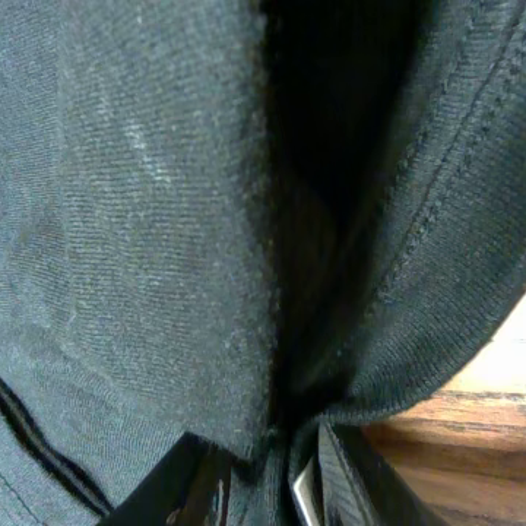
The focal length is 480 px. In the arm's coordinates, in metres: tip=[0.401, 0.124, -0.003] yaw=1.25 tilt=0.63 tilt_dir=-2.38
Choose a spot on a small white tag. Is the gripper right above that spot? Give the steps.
Small white tag: pixel (304, 481)
Where the gripper would land: (272, 435)
Offset right in the picture ≈ 0.010 m
Offset up in the picture ≈ -0.004 m
Picture right, in the arm's axes = (cos(yaw), sin(yaw)) = (cos(1.25), sin(1.25)) = (0.315, 0.949)
Picture up, in the arm's axes = (-sin(yaw), cos(yaw)) = (-0.949, 0.315)
Move = offset right × picture right + offset up × picture up = 0.010 × (0.315, 0.949) + (-0.004) × (-0.949, 0.315) = (0.007, 0.008) m
Target = tip + move = (0.401, 0.124) + (0.007, 0.008) = (0.408, 0.132) m
Length of the move = √(0.007² + 0.008²) = 0.011 m
Lined up (within 0.02 m)? 0.011 < 0.02, so yes
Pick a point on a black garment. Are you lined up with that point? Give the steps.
Black garment: pixel (192, 214)
Where the gripper would land: (272, 435)
Offset right in the picture ≈ -0.002 m
Offset up in the picture ≈ 0.045 m
Picture right, in the arm's axes = (cos(yaw), sin(yaw)) = (cos(1.25), sin(1.25)) = (0.315, 0.949)
Picture up, in the arm's axes = (-sin(yaw), cos(yaw)) = (-0.949, 0.315)
Move = offset right × picture right + offset up × picture up = -0.002 × (0.315, 0.949) + 0.045 × (-0.949, 0.315) = (-0.043, 0.012) m
Target = tip + move = (0.401, 0.124) + (-0.043, 0.012) = (0.358, 0.136) m
Length of the move = √((-0.043)² + 0.012²) = 0.045 m
Lined up (within 0.02 m)? 0.045 ≥ 0.02, so no
